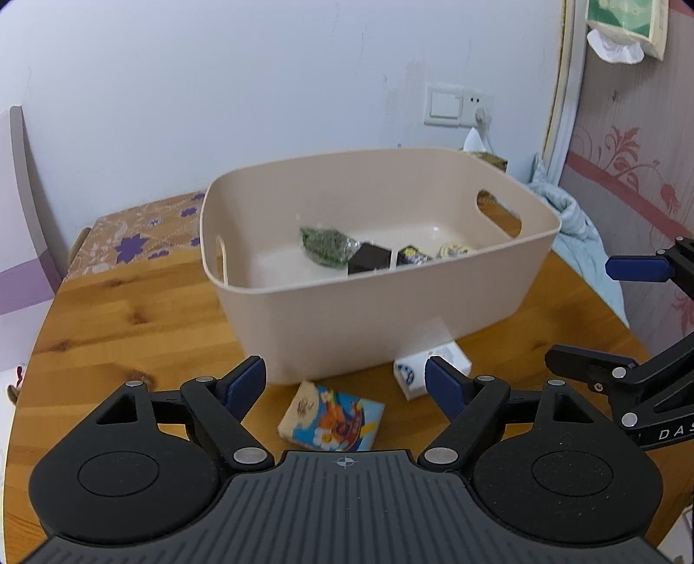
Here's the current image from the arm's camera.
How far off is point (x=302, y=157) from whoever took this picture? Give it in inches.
around 12.6 inches
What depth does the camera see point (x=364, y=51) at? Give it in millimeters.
around 460 millimeters
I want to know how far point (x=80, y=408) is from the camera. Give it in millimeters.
around 213 millimeters
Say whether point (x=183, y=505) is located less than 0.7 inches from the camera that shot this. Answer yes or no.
no
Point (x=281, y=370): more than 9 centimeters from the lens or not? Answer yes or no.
yes
